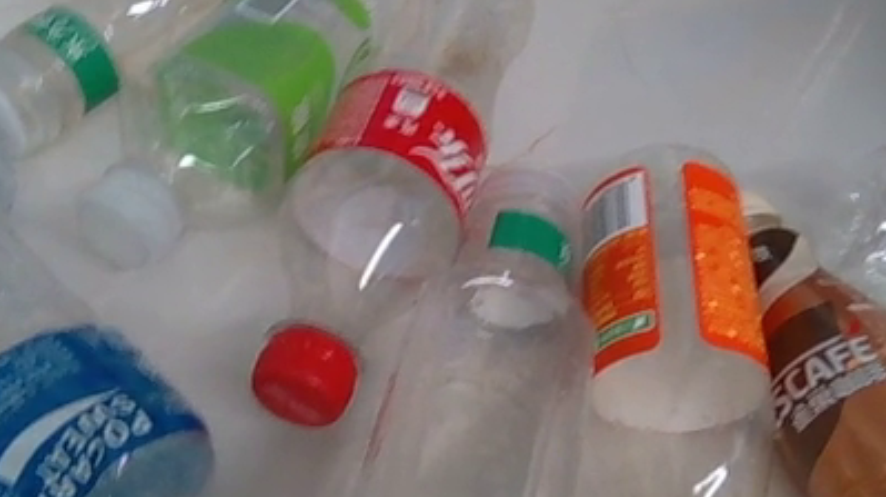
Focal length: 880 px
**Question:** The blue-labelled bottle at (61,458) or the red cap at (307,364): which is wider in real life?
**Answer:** blue-labelled bottle

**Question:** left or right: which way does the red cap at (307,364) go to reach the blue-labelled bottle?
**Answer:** left

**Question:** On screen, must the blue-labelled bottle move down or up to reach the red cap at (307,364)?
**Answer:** up

